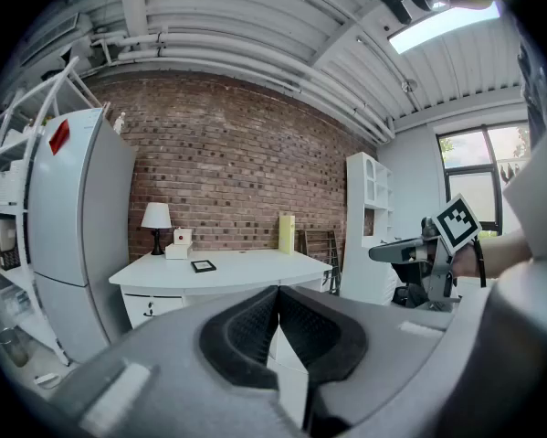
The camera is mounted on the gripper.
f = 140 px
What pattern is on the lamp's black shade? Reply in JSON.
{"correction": "The lamp's shade is white, not black, and looks plain."}
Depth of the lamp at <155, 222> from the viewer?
75.2 cm
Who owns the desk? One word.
Unknown
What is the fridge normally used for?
Keeping food cold
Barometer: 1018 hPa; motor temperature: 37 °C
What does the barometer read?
1018 hPa
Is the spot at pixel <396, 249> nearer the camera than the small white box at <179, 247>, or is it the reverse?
the spot at pixel <396, 249>
